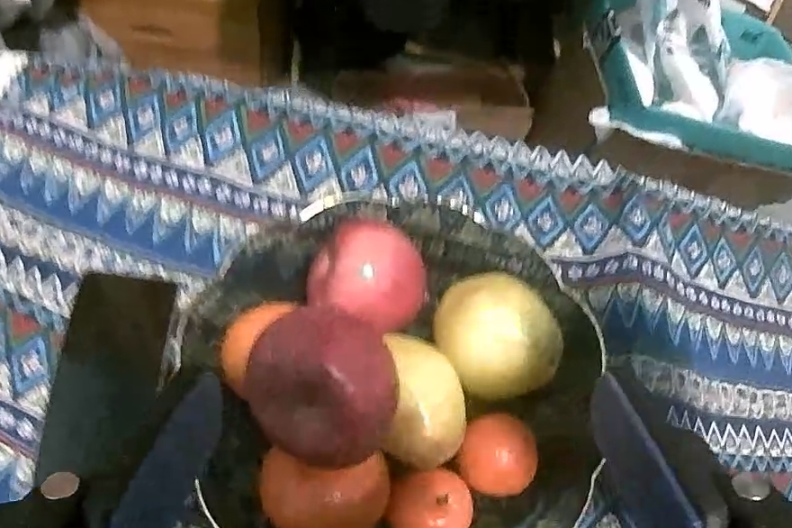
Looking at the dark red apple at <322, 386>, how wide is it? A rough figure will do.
roughly 7 cm
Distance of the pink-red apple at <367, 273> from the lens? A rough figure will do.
I'd say 30 cm.
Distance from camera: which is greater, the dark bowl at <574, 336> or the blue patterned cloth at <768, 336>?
That would be the blue patterned cloth.
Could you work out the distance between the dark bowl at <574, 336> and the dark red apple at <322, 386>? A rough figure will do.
My estimate is 16 cm.
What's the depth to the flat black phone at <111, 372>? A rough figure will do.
Estimated at 29 cm.
